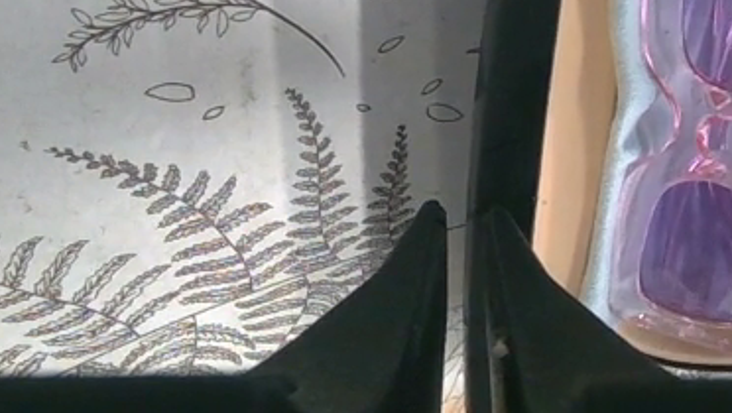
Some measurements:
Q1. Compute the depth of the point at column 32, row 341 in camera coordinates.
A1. 178 millimetres

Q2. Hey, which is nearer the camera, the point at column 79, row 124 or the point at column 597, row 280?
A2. The point at column 79, row 124

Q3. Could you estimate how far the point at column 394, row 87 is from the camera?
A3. 177 millimetres

